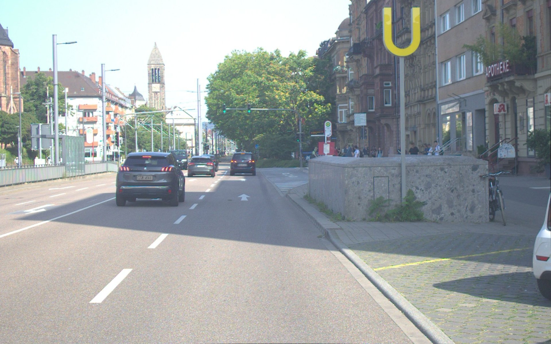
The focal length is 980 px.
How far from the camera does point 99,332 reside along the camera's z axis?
831 cm

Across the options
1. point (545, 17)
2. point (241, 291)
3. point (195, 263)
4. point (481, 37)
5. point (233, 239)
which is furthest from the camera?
point (481, 37)

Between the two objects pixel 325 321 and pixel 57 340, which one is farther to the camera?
pixel 325 321

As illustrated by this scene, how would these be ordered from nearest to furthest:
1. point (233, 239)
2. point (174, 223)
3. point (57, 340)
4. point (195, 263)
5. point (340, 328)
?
point (57, 340)
point (340, 328)
point (195, 263)
point (233, 239)
point (174, 223)

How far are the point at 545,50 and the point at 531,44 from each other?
740 millimetres

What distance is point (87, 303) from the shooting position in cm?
997

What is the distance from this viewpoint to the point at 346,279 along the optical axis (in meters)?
12.0

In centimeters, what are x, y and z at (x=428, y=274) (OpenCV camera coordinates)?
(192, 130, 1220)

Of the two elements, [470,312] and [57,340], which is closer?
[57,340]

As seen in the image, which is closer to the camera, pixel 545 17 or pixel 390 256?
pixel 390 256

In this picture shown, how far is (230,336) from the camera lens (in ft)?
26.8

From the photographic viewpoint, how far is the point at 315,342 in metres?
7.88

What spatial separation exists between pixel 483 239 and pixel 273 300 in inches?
305

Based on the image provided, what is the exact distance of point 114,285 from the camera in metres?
11.3

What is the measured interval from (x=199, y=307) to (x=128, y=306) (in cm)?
71

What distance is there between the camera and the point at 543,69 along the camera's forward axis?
144ft

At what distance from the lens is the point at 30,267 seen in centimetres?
1305

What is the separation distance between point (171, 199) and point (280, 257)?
1424cm

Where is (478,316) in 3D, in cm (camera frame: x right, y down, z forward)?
(188, 135, 904)

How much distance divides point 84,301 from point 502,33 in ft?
146

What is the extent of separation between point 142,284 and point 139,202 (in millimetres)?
19073

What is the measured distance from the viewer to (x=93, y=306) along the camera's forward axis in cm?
973

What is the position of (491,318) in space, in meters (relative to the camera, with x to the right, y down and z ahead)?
(1.95, 1.34, 8.83)
